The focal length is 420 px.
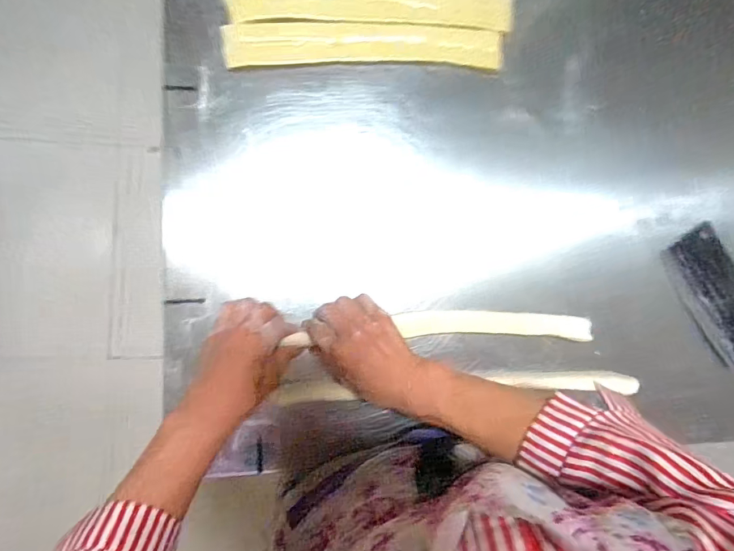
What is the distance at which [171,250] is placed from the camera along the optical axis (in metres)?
0.447

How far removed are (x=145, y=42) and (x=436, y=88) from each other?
0.335 metres

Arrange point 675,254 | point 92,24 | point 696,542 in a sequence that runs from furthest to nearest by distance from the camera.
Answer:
point 675,254
point 92,24
point 696,542

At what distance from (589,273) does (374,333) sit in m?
0.331

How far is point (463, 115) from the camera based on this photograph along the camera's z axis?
0.525 metres

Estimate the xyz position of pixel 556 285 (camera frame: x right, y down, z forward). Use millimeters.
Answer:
(256, 14, 562)

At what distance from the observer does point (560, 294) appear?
1.841 feet

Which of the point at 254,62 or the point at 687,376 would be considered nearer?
the point at 254,62

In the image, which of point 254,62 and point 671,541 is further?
point 254,62

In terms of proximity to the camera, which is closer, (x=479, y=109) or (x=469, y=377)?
(x=469, y=377)

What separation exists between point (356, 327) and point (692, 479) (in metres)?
0.256

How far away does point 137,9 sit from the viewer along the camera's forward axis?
442 millimetres

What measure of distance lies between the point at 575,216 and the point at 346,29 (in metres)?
0.373

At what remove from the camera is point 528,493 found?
20.9 cm

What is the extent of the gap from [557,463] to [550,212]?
1.195 ft

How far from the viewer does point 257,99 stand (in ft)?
1.546

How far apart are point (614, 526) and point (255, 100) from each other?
485mm

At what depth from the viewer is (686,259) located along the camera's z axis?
51.9cm

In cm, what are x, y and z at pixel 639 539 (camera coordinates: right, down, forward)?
(12.5, 12.1, 19.1)

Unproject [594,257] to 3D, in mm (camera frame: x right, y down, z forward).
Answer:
(297, -24, 542)

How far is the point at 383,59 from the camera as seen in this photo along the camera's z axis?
1.598 ft

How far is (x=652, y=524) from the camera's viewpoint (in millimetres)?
202

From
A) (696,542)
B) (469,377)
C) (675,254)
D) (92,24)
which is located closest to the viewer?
(696,542)
